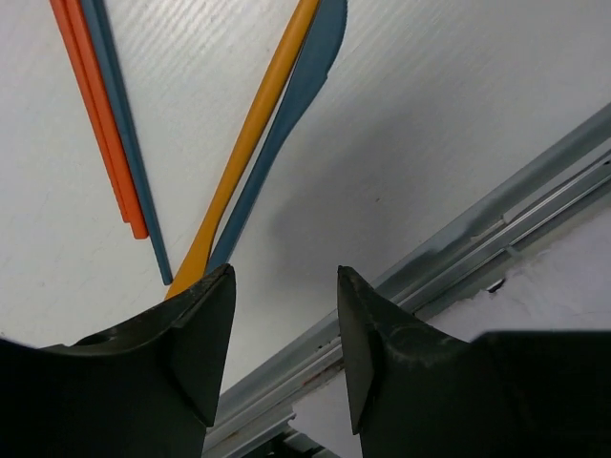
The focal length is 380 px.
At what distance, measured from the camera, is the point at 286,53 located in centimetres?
14.7

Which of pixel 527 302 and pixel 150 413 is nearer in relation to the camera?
pixel 150 413

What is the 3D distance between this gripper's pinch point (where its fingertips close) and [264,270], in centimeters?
5.6

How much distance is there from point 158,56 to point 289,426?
251 mm

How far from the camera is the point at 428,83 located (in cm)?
15.4

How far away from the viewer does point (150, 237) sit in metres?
0.193

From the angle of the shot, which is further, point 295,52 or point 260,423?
point 260,423

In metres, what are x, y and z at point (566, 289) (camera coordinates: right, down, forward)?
(0.144, 0.030, 0.198)

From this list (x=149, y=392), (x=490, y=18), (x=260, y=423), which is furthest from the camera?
(x=260, y=423)

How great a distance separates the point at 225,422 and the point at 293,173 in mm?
212

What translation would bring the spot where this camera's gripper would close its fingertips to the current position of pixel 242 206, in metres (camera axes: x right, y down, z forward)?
(-0.022, -0.029, 0.034)

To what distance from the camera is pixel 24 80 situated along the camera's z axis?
15.7cm

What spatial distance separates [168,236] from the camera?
194mm

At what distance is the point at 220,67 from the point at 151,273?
4.57 inches

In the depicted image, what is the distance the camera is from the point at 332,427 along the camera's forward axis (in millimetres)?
264

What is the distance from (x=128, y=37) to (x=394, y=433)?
0.538ft

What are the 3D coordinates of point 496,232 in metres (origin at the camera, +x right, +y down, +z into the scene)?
(0.104, 0.000, 0.194)

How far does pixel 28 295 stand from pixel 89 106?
128 mm

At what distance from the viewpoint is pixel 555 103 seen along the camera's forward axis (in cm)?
15.7

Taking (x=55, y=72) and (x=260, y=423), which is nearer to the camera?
(x=55, y=72)

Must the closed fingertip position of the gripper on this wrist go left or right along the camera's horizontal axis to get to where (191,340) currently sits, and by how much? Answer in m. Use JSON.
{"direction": "left", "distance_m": 0.021}

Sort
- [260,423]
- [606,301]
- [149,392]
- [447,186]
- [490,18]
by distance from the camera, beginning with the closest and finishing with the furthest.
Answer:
[149,392] → [490,18] → [447,186] → [606,301] → [260,423]

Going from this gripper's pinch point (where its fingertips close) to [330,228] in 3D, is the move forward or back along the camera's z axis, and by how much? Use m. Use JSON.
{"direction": "forward", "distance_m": 0.040}

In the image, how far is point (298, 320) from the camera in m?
0.222

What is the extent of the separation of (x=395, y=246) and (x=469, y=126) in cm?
6.7

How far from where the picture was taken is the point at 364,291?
0.111 m

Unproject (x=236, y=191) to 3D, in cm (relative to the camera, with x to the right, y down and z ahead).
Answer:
(-3.0, -2.0, 18.0)
